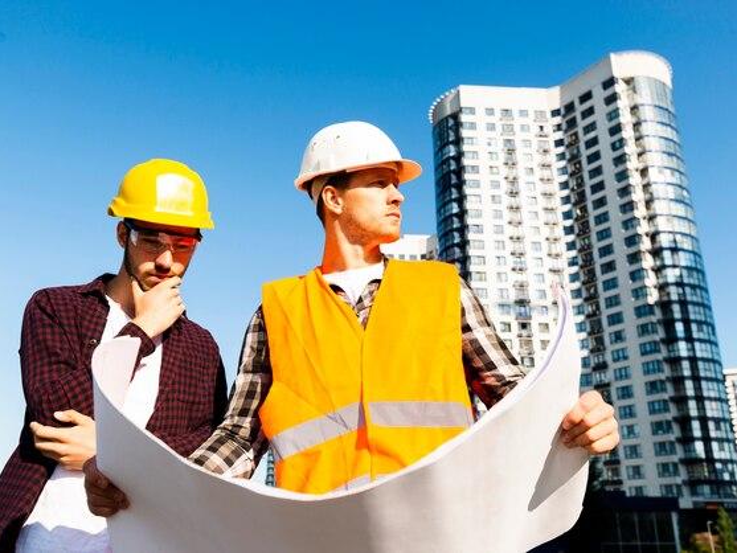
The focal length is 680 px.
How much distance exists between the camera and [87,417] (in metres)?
2.14

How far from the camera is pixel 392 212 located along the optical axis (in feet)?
8.52

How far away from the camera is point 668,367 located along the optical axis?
77.8m

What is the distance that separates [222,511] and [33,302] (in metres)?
1.63

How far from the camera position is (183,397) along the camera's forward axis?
2.70 metres

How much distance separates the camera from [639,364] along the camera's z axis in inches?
3111

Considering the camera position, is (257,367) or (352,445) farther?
(257,367)

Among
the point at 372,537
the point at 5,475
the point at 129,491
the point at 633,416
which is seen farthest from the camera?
the point at 633,416

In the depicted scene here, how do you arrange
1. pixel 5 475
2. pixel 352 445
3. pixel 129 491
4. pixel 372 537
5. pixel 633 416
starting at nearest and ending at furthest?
pixel 372 537 < pixel 129 491 < pixel 352 445 < pixel 5 475 < pixel 633 416

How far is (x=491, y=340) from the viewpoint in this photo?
2.32 meters

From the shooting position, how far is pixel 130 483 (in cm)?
154

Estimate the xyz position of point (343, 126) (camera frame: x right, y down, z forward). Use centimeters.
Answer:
(-10, -58, 263)

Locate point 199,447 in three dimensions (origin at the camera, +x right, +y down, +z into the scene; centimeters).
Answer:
(-58, 59, 233)

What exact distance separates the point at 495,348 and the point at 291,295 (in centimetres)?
76

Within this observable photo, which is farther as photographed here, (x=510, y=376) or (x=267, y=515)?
(x=510, y=376)

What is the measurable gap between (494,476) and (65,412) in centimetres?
139

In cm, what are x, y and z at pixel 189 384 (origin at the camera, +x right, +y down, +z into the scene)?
(-73, 44, 277)

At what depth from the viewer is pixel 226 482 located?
1.31m

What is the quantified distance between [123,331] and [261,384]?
51 cm

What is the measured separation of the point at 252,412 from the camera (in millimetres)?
2373

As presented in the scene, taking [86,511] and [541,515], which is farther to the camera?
[86,511]

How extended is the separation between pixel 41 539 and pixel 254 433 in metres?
0.79

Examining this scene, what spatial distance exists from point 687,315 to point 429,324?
85.7 meters
